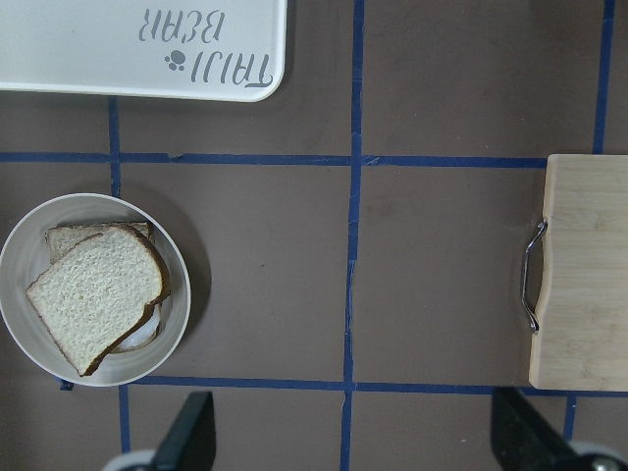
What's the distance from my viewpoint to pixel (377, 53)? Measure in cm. roughly 44.2 centimetres
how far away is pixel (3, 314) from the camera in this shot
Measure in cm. roughly 46.0 centimetres
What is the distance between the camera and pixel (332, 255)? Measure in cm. roughly 47.0 centimetres
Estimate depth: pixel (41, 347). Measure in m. roughly 0.473 metres
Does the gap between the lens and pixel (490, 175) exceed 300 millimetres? yes
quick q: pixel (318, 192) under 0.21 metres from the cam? no
